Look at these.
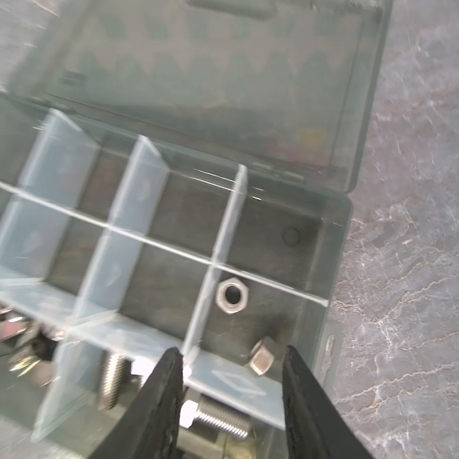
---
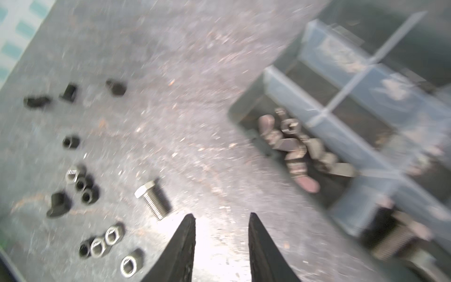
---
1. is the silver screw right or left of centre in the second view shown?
left
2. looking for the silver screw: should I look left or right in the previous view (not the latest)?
left
